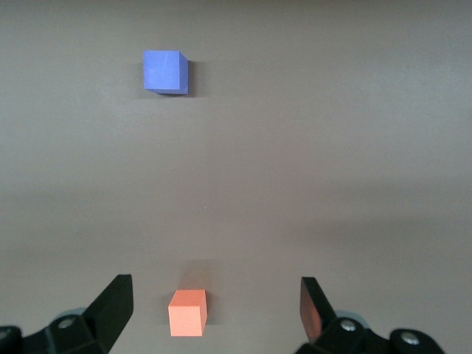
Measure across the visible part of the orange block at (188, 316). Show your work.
Real size ≈ 8.5 cm
Endpoints: (188, 290), (188, 336)
Size in pixels = 336 - 290 = 46 px
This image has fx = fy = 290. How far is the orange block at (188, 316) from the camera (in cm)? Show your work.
Distance from the camera = focal length · real size / size in pixels = 290 · 8.5 / 46 = 53.6 cm
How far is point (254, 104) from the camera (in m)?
0.521
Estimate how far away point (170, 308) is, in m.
0.536
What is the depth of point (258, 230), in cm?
56.0
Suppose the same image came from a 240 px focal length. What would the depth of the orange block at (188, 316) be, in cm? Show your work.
Distance from the camera = focal length · real size / size in pixels = 240 · 8.5 / 46 = 44.3 cm
